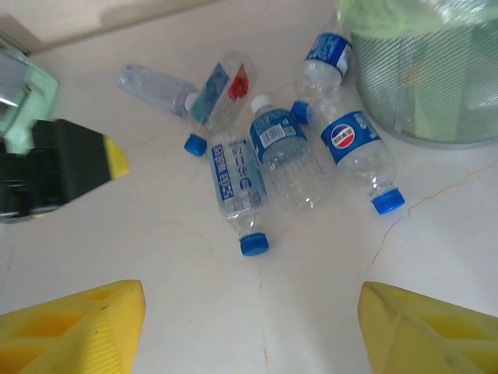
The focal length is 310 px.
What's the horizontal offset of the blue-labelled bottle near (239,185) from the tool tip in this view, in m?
Left 0.014 m.
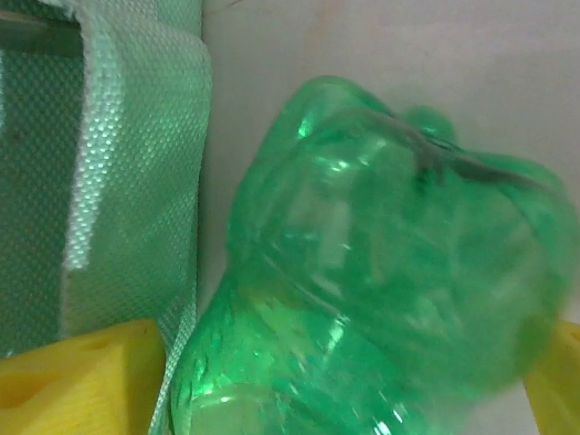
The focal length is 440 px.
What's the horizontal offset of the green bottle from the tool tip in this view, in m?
Right 0.012 m.
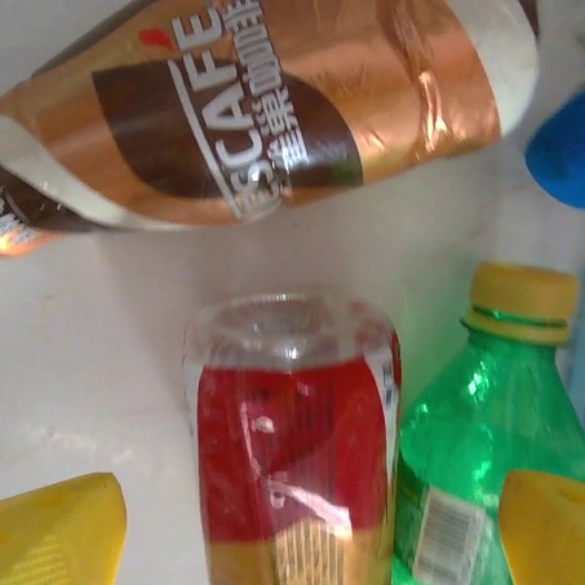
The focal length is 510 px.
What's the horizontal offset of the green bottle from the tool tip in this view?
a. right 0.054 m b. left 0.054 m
a
